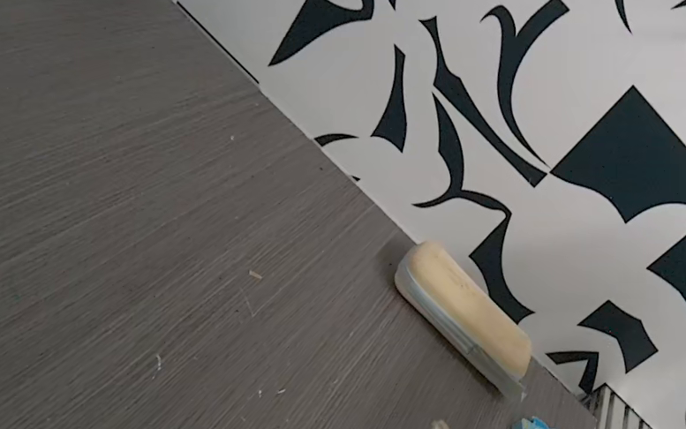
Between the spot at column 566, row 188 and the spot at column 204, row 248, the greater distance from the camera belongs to the spot at column 566, row 188.
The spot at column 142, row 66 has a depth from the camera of 676 mm.
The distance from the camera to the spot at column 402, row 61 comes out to 726 mm.
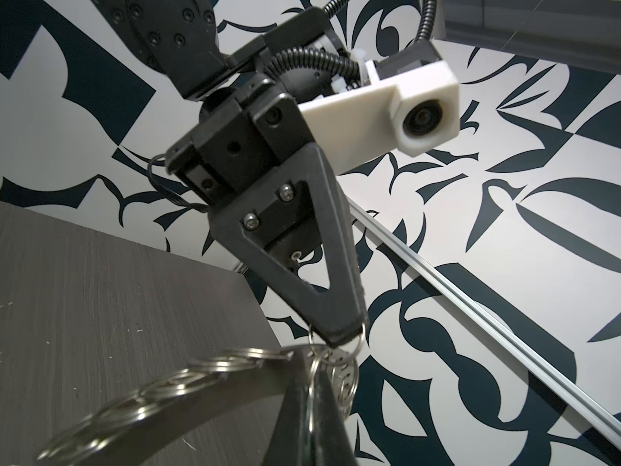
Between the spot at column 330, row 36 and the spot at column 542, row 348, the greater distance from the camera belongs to the spot at column 542, row 348.
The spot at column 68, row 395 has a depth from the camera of 301 mm.
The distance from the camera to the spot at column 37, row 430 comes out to 261 mm.
